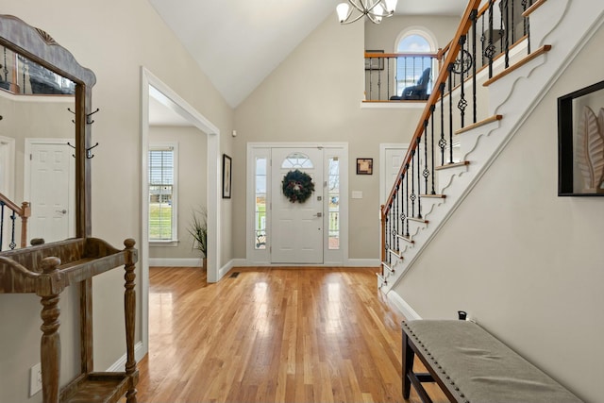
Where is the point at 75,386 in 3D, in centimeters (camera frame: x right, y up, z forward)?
(-117, -96, 160)

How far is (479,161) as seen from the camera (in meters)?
1.86

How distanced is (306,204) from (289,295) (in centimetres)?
198

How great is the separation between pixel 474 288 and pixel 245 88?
4.43 metres

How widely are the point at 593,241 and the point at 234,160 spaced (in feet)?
16.1

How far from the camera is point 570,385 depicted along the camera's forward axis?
125 centimetres

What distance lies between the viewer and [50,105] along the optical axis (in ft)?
4.73

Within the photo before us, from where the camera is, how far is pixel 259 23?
3.83m

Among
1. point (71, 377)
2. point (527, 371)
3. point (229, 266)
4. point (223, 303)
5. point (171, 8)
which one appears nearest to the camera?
point (527, 371)

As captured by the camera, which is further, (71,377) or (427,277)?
(427,277)

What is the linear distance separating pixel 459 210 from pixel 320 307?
189cm

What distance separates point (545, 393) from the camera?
117 cm

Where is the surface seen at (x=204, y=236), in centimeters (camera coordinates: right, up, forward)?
(-167, -60, 531)

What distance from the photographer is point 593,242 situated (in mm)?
1182

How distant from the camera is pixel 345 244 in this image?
5418 millimetres

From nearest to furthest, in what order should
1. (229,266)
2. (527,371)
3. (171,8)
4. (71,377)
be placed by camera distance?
(527,371)
(71,377)
(171,8)
(229,266)

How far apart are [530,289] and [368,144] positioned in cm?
415

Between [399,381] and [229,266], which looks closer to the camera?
[399,381]

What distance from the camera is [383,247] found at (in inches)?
160

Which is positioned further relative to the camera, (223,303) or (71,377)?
(223,303)

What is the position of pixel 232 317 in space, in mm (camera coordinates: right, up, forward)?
(-695, -1163, 3104)

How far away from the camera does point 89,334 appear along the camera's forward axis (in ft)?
5.62

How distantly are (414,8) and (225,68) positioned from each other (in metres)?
4.38
